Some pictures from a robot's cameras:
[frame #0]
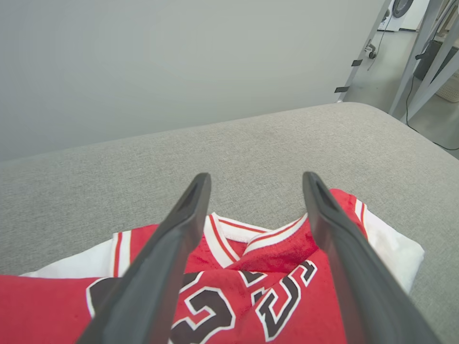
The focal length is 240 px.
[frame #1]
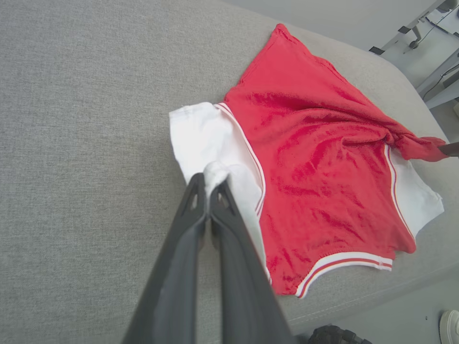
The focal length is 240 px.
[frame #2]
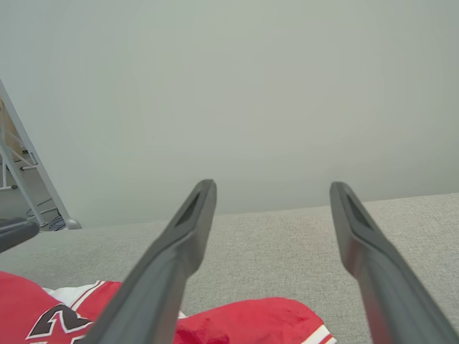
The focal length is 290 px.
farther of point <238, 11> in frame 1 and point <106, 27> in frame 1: point <238, 11> in frame 1
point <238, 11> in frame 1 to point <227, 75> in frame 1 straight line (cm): 19
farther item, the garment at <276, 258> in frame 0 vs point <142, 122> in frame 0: point <142, 122> in frame 0
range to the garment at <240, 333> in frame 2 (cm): 21
